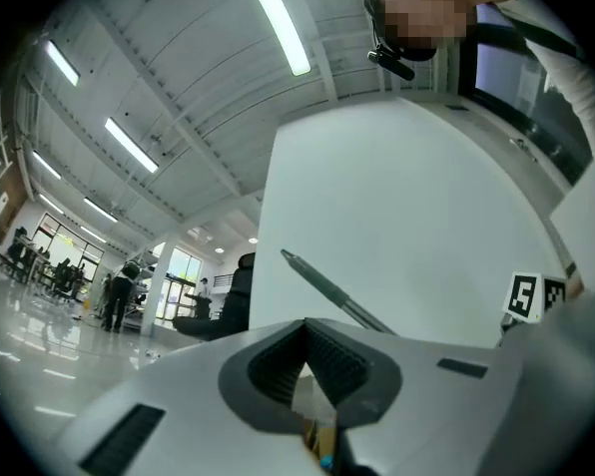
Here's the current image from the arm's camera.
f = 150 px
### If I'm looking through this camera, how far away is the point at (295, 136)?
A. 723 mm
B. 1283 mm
B

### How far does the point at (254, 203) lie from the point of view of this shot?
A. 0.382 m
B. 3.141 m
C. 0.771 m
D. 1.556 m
B

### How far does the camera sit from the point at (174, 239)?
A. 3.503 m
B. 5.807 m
A

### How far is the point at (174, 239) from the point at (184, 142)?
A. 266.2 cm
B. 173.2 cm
A

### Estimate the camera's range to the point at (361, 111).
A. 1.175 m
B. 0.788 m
A

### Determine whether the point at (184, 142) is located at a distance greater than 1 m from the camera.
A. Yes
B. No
A

